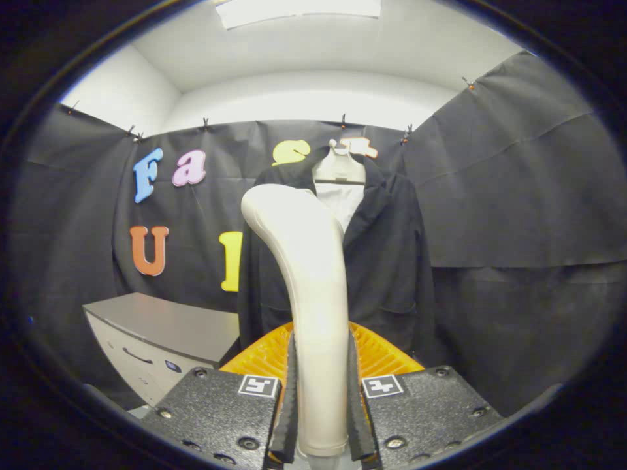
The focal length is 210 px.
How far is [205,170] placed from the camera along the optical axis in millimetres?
763

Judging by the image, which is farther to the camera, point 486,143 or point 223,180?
point 223,180

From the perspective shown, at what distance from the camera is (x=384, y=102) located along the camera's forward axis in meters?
0.935

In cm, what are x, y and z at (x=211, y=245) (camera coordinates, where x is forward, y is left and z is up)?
(73.1, 38.8, -4.2)

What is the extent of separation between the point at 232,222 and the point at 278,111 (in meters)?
0.655

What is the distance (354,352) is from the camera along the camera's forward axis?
0.092 metres

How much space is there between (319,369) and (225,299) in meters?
0.756

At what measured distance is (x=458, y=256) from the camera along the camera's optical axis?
0.475 m

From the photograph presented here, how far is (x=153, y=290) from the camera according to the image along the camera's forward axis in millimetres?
696

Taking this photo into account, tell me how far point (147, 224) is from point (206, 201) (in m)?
0.328

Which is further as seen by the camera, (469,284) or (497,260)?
(469,284)

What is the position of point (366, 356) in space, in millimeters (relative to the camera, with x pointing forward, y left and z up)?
(89, -26, -72)

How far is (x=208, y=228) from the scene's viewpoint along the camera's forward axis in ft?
2.408

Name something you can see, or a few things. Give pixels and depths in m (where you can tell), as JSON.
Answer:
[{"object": "dark jacket", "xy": [389, 254]}, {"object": "white hanger", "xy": [339, 168]}, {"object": "white garment steamer", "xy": [309, 275], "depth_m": 0.119}]

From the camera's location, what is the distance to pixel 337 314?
0.110m

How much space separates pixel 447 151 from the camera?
51.3 cm

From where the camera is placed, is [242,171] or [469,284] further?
[242,171]

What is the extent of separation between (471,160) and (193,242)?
3.231 feet
